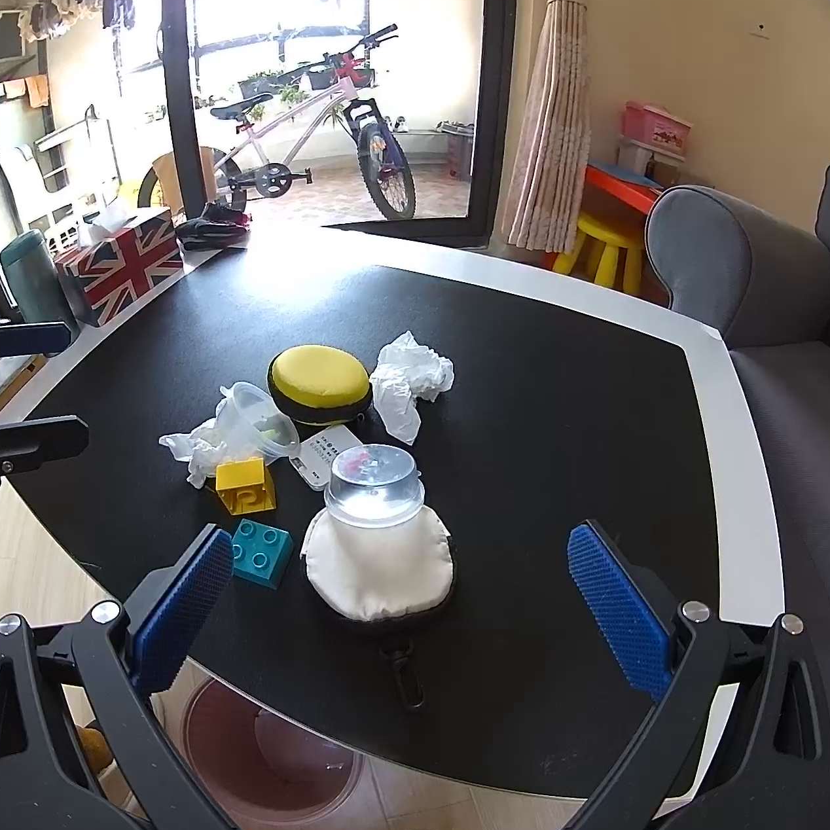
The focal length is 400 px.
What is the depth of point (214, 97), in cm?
107.8
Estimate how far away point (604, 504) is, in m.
0.248
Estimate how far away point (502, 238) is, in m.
1.407
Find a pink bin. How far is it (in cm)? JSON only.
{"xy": [647, 124], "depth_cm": 89.3}
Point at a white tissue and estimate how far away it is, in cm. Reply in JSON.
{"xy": [407, 372], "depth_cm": 29.2}
